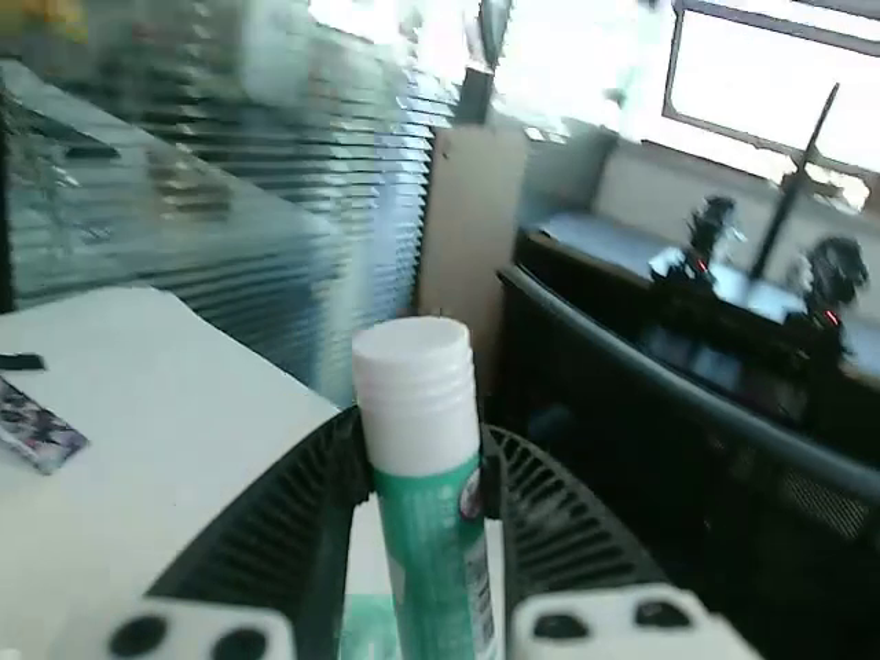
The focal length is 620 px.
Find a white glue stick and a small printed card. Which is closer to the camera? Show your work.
White glue stick: pixel (414, 363), depth ≈ 11.2 cm
Small printed card: pixel (35, 432), depth ≈ 50.7 cm
Comparison: 11.2 < 50.7
Closer to the camera: white glue stick
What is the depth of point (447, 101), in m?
1.24
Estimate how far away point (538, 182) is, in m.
1.70
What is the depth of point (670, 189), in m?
2.04
